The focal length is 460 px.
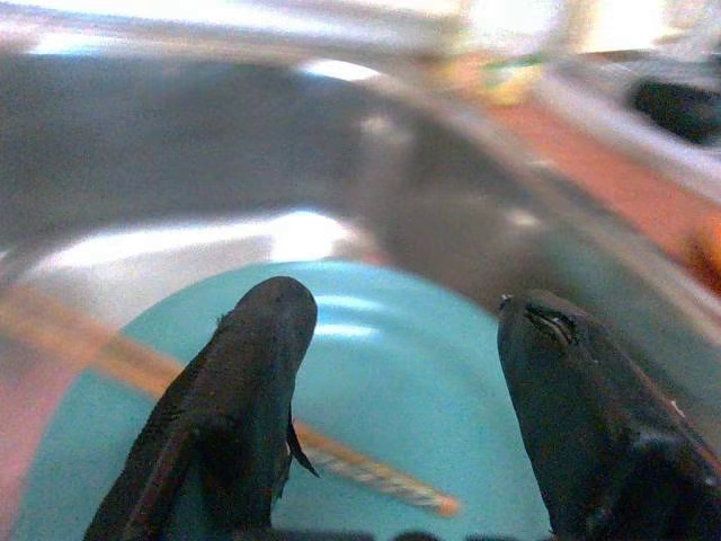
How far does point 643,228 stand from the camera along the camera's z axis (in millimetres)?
287

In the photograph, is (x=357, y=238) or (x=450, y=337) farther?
(x=357, y=238)

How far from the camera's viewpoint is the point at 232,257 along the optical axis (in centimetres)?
36.1

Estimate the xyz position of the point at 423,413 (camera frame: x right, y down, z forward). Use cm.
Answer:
(3.1, 7.2, 23.3)

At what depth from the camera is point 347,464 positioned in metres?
0.201

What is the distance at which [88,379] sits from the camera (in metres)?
0.184

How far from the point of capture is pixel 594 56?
1.510 feet

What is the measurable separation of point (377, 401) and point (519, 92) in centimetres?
31.2

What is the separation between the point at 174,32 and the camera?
32.1 centimetres

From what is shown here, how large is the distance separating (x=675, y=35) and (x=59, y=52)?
504 mm

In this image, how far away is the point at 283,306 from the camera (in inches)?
3.50

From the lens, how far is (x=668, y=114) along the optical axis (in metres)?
0.361

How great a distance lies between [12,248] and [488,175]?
311 millimetres

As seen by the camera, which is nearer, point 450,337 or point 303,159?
point 450,337

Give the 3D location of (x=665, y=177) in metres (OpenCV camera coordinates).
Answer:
(0.250, -0.079, 0.371)

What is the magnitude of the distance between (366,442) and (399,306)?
3.42 inches

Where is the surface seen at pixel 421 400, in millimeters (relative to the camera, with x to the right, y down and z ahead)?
(31, 67, 239)

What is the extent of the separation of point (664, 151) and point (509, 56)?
14.6cm

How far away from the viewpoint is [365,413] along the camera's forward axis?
226mm

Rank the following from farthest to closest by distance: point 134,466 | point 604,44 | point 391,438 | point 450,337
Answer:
point 604,44
point 450,337
point 391,438
point 134,466

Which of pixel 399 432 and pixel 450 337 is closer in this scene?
pixel 399 432

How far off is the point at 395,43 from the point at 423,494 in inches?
14.81

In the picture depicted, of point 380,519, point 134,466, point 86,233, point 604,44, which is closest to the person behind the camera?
point 134,466
